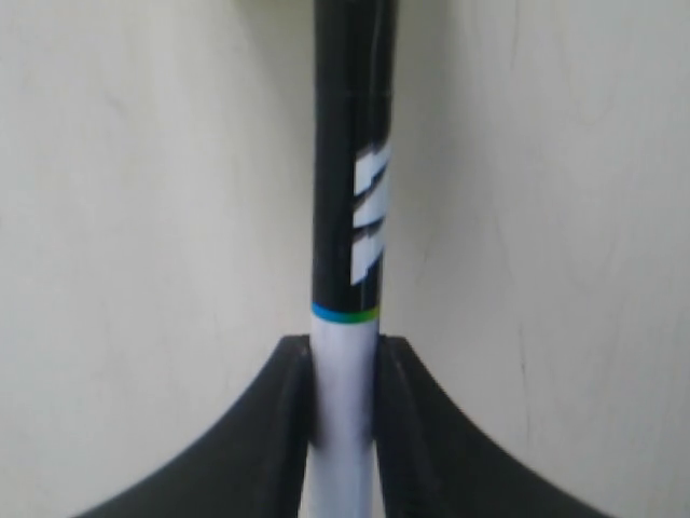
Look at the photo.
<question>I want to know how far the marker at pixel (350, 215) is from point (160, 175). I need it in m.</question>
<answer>0.087</answer>
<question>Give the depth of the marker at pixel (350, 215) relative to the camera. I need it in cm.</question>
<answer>9.0</answer>
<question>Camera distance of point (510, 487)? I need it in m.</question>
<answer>0.065</answer>
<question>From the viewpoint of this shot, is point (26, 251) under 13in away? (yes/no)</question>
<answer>yes</answer>
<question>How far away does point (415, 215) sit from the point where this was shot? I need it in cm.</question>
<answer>15.8</answer>
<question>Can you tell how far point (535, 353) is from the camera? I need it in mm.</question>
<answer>171</answer>
